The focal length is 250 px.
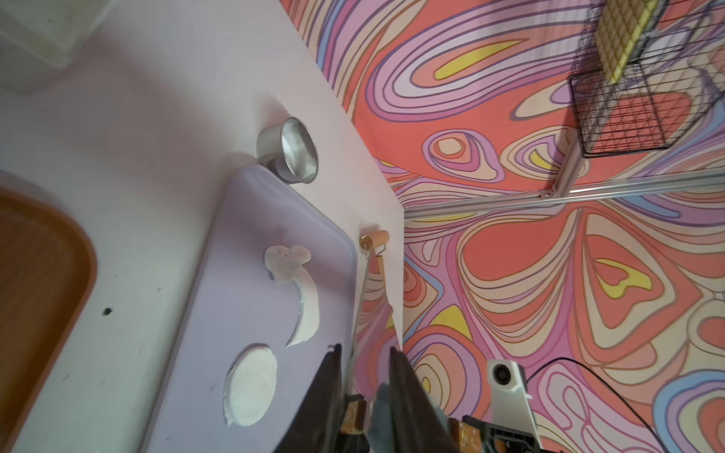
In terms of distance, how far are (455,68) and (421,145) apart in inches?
7.26

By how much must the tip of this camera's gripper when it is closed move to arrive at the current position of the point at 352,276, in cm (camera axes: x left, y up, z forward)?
(1.9, -4.1, 36.5)

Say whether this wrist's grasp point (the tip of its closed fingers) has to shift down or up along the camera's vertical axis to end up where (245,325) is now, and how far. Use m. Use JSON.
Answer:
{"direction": "down", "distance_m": 0.042}

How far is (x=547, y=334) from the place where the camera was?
61.6cm

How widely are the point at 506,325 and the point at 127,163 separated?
775 millimetres

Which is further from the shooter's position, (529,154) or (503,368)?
(529,154)

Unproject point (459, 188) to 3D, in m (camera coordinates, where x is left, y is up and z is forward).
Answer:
(-0.289, 0.095, 0.762)

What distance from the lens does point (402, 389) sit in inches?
2.86

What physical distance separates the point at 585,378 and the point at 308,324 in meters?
0.638

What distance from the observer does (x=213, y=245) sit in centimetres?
22.4

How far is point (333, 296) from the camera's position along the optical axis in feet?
1.289

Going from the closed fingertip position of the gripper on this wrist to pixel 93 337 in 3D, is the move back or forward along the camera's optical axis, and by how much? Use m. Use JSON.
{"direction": "forward", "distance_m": 0.056}

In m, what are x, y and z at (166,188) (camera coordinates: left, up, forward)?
(0.151, 0.025, 0.195)

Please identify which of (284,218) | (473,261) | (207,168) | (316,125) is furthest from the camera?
(473,261)

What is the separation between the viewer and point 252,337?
25.2cm

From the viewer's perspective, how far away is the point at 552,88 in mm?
471

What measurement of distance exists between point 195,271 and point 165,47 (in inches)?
6.72

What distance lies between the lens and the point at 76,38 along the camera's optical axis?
0.155 m

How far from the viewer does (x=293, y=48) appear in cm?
36.7

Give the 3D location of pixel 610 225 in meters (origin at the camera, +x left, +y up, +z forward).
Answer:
(-0.636, -0.007, 0.652)

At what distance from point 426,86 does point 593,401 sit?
70.9 centimetres

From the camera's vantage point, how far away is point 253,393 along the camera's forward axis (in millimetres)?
244

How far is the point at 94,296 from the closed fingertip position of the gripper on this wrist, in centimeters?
17.3

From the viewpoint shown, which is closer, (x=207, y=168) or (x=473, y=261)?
(x=207, y=168)

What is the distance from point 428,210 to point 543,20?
1.780 feet

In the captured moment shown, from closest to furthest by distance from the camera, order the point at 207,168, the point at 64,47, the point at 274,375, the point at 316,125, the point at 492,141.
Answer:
the point at 64,47, the point at 207,168, the point at 274,375, the point at 316,125, the point at 492,141

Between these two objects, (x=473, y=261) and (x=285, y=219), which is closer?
(x=285, y=219)
